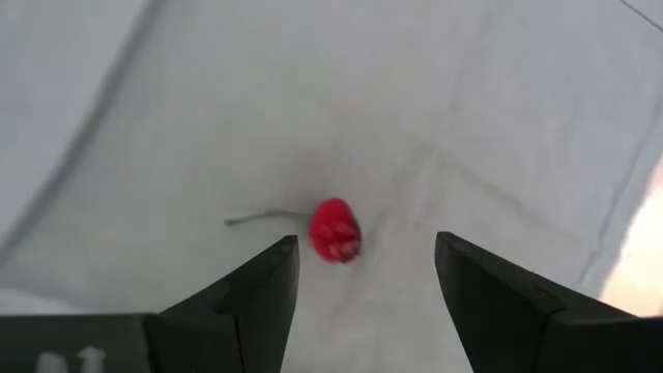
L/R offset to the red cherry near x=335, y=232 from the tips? My estimate is 10 mm to the left.
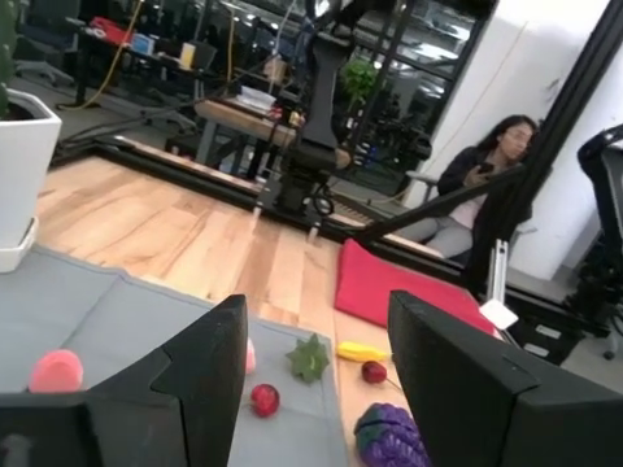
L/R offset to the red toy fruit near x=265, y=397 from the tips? My estimate is 20 mm to the left.
